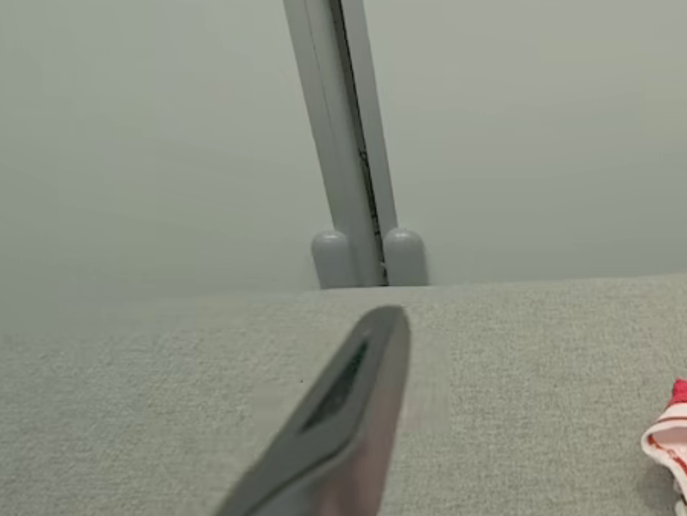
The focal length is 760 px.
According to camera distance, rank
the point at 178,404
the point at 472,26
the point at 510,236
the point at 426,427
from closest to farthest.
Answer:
the point at 426,427
the point at 178,404
the point at 472,26
the point at 510,236

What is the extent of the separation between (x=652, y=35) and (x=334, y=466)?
635mm

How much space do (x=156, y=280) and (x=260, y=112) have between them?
8.86 inches

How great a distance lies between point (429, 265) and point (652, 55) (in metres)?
0.303

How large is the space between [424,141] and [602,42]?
188mm

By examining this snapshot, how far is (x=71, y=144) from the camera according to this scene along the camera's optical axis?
79.3 centimetres

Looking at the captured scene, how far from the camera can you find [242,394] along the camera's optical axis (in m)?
0.354

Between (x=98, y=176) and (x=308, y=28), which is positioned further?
(x=98, y=176)

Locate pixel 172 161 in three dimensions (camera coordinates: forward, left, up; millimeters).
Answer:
(781, 157, 91)

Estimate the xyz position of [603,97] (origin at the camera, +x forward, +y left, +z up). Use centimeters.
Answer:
(65.2, -23.1, 14.7)

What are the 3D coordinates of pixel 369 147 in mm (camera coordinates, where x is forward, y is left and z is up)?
(732, -25, 104)

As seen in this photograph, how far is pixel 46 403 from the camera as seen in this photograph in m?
0.376

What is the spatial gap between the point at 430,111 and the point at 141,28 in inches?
10.16

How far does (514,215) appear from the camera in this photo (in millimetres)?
730

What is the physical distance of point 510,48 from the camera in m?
0.651

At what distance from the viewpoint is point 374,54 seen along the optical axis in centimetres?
68.4

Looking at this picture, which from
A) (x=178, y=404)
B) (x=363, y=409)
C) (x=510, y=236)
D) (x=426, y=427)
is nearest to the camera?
(x=363, y=409)

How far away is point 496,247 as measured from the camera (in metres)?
0.751

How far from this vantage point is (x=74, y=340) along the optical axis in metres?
0.433

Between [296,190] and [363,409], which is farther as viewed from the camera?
[296,190]

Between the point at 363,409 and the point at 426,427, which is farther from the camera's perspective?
the point at 426,427

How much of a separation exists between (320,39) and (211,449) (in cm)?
45.9

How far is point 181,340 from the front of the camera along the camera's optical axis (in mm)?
412
